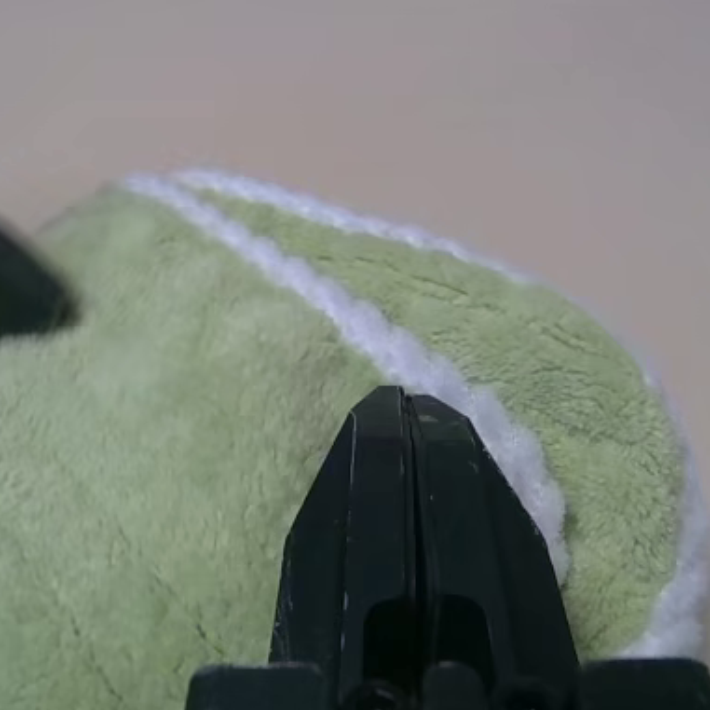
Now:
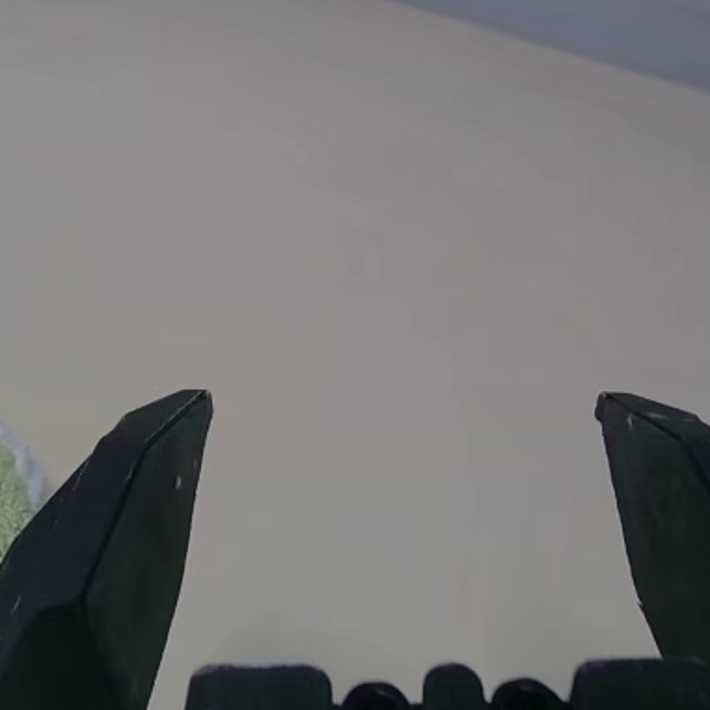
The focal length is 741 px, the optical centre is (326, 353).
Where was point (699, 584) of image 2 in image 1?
on the gripper
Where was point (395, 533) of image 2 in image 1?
out of view
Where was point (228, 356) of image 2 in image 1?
[683, 251]
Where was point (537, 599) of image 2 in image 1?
out of view
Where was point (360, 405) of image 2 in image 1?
out of view
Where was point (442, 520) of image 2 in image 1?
out of view
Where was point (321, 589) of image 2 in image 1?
out of view
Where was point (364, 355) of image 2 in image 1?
out of view
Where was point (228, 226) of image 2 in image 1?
[642, 106]
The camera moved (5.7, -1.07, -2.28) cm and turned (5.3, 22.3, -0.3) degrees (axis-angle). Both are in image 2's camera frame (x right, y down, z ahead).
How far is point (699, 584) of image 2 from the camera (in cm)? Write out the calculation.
In image 1: it moves with the camera, so can't triangulate
Depth by eye ≈ 9.1 cm
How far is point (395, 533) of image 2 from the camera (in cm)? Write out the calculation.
In image 1: out of view, so can't triangulate
Depth by eye ≈ 24.4 cm
